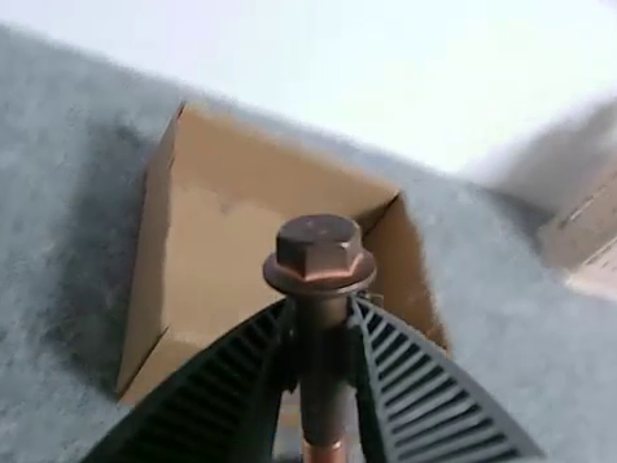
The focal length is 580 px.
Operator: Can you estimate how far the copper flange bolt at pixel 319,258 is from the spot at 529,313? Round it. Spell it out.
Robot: forty-one centimetres
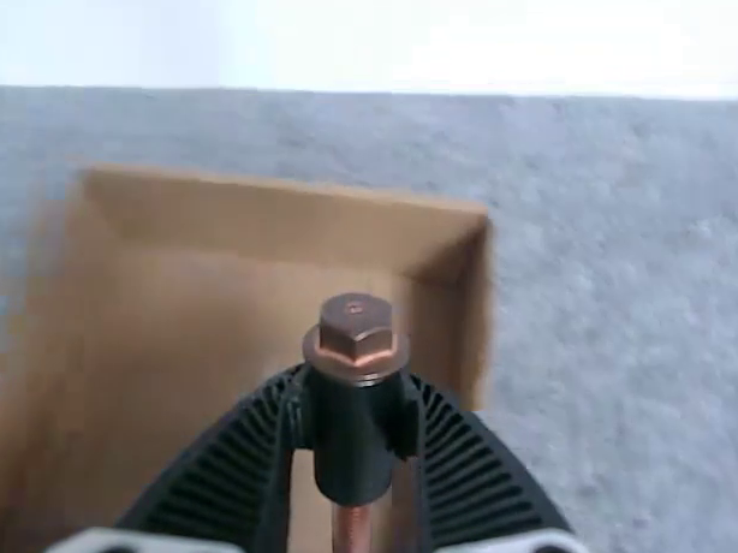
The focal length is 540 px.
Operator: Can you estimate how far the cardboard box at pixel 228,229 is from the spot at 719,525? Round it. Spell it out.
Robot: twenty-two centimetres
